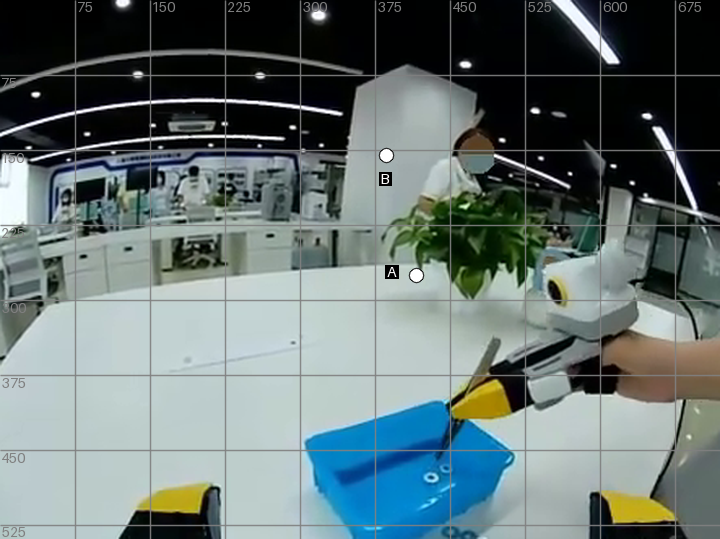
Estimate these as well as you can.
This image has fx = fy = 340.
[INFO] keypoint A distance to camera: 1243 mm
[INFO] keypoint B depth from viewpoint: 2948 mm
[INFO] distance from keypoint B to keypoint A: 2001 mm
